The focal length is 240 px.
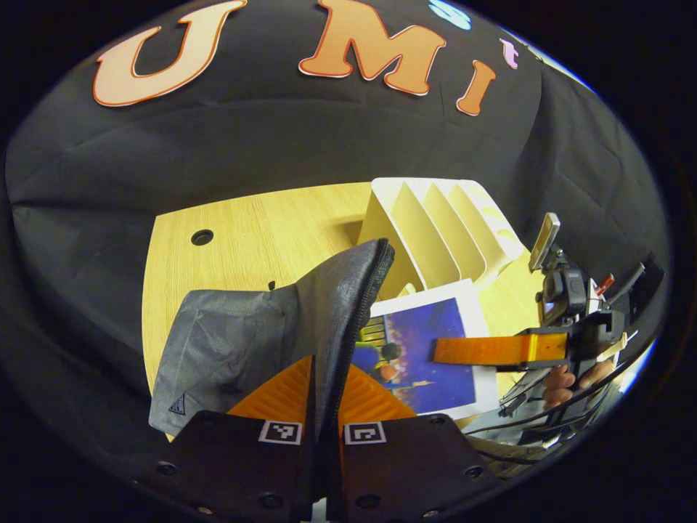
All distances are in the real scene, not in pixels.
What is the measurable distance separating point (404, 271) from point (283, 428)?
1.122 ft

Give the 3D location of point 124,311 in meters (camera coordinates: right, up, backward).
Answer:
(-0.653, -0.167, -0.428)

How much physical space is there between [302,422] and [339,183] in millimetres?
731

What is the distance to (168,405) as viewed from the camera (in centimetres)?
18.4

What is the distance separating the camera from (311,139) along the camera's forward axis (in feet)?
1.680

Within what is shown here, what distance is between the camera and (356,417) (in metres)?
0.076

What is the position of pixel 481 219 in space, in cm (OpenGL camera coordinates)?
(31.2, 11.1, -46.9)

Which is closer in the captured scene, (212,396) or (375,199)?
(212,396)

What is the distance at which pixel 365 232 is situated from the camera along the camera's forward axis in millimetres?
478

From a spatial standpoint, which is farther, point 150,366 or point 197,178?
point 197,178

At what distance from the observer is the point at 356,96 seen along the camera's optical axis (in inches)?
17.02

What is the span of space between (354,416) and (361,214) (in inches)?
24.14

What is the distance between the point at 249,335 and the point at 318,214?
1.345ft

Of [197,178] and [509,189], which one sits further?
[509,189]

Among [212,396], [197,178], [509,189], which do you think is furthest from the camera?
[509,189]

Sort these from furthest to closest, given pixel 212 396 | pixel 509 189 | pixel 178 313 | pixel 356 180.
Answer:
1. pixel 509 189
2. pixel 356 180
3. pixel 178 313
4. pixel 212 396

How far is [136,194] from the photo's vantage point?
382 millimetres

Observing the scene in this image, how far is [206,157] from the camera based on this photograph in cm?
42.2

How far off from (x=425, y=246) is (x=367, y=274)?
0.340 meters

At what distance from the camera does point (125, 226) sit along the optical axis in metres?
0.432

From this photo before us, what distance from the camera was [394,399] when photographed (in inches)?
3.53

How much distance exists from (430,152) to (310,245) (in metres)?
0.592

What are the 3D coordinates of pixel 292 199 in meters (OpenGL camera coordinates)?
(-0.160, 0.206, -0.638)
